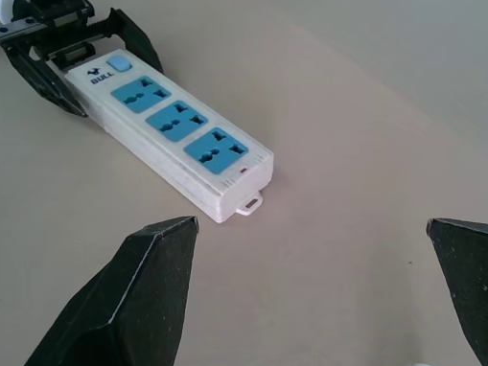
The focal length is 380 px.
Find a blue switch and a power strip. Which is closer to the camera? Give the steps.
Blue switch: pixel (121, 64), depth ≈ 30.5 cm
Power strip: pixel (197, 150), depth ≈ 26.5 cm
Compare the depths: 26.5 < 30.5
Closer to the camera: power strip
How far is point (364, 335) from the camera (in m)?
0.23
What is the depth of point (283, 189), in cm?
29.6
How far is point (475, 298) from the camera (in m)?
0.08
